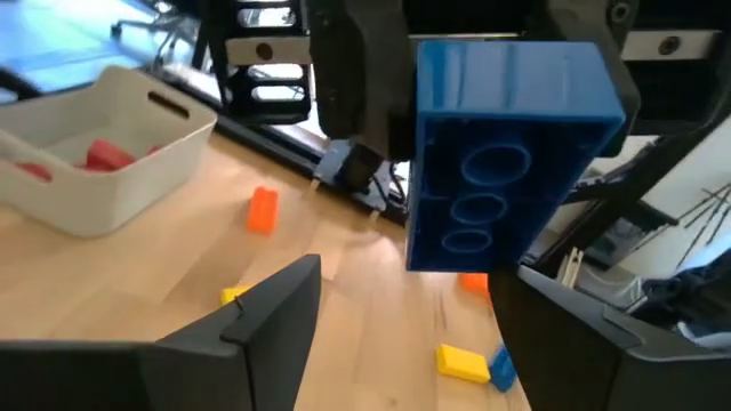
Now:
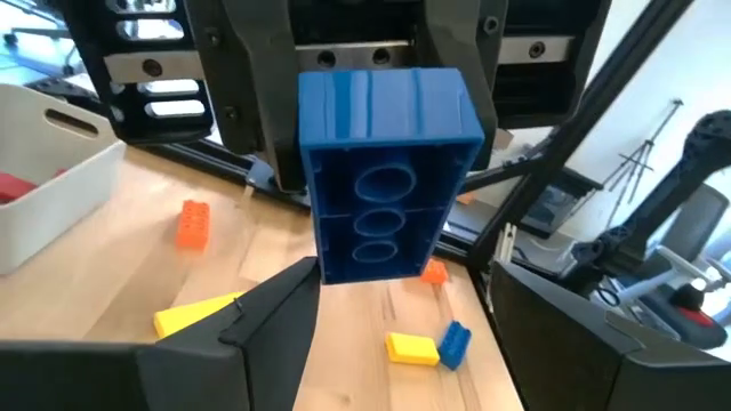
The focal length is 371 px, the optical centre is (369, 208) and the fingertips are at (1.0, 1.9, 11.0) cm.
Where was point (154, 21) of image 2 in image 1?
[269, 9]
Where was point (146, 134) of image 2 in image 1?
[250, 114]
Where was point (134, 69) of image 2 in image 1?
[249, 52]
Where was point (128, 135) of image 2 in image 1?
[235, 114]
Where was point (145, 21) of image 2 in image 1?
[261, 9]
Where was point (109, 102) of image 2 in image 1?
[223, 83]
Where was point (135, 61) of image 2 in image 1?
[251, 44]
